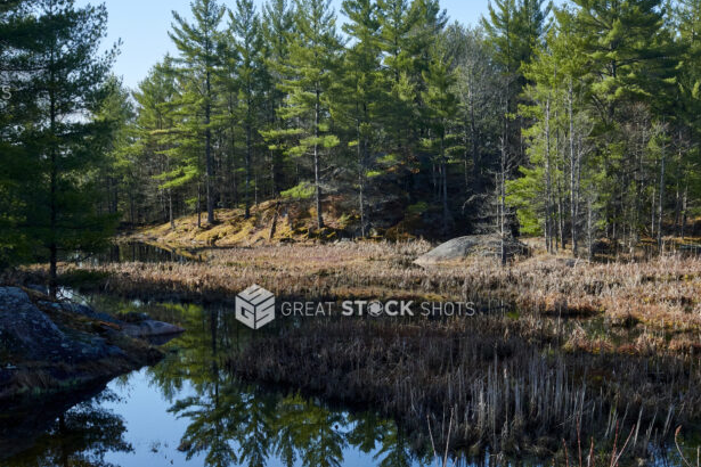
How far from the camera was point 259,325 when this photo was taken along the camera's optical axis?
1878 cm

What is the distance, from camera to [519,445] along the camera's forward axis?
8293 mm

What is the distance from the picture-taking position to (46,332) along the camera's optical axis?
13.3 meters

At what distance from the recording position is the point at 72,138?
17887 millimetres

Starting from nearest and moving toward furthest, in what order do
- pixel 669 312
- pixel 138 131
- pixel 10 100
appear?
1. pixel 669 312
2. pixel 10 100
3. pixel 138 131

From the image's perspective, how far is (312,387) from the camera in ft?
39.2

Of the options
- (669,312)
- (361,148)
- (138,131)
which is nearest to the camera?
(669,312)

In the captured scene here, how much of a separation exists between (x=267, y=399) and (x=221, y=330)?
6497 mm

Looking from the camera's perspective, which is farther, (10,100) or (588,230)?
(588,230)

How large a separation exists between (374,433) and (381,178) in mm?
39196

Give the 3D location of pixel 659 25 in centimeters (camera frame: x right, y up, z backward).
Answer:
(1542, 1023, -3267)

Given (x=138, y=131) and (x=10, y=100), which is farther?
(x=138, y=131)

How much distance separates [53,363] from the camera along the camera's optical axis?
498 inches

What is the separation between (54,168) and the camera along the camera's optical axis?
57.2 feet

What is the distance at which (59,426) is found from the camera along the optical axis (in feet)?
33.4

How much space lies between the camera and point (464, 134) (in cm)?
4311

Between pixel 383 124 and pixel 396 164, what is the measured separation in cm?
696

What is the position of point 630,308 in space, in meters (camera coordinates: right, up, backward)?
(7.16, -1.91, -15.95)

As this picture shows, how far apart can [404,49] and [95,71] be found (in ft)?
97.6

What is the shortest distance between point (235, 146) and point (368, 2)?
15803 mm

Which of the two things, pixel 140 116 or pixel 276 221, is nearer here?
pixel 276 221

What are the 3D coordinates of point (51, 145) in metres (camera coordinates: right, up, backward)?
(-7.71, 2.21, -17.47)

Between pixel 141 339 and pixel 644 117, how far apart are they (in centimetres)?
2482
